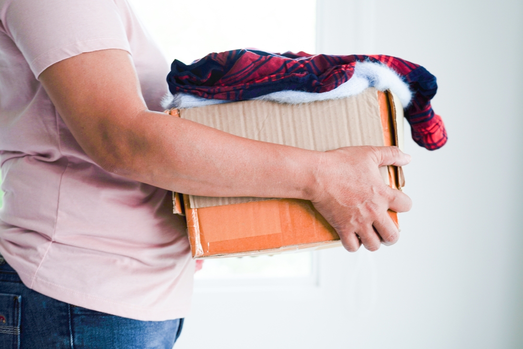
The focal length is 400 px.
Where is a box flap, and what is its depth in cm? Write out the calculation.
Pixel: (295, 127)
Edges: (181, 116), (380, 118)
Span in pixels = sqrt((380 - 181)^2 + (118 - 116)^2) = 199 px
Physical span ≈ 24.7 cm
Depth = focal length * physical span / span in pixels = 400 * 24.7 / 199 = 49.6 cm
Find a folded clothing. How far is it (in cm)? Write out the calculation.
Pixel: (311, 80)
Edges: (171, 70), (435, 93)
Span in pixels = sqrt((435 - 171)^2 + (93 - 70)^2) = 265 px
Physical span ≈ 32.4 cm
Depth = focal length * physical span / span in pixels = 400 * 32.4 / 265 = 48.9 cm
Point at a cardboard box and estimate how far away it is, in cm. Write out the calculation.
Pixel: (288, 130)
Edges: (190, 241), (390, 92)
Span in pixels = sqrt((390 - 190)^2 + (241 - 92)^2) = 249 px
Physical span ≈ 31.0 cm
Depth = focal length * physical span / span in pixels = 400 * 31.0 / 249 = 49.8 cm
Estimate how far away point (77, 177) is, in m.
0.494
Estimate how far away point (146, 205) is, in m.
0.529
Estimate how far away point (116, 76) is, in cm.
40.7
